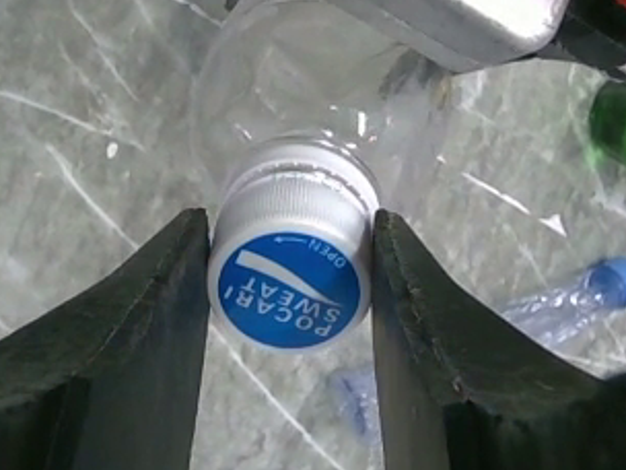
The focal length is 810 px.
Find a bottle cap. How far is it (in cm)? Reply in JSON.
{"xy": [291, 240], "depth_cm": 13.6}
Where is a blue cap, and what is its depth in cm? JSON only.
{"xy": [616, 269], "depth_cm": 54.2}
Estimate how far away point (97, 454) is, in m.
0.08
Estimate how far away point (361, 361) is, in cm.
50.8
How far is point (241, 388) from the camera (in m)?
0.48
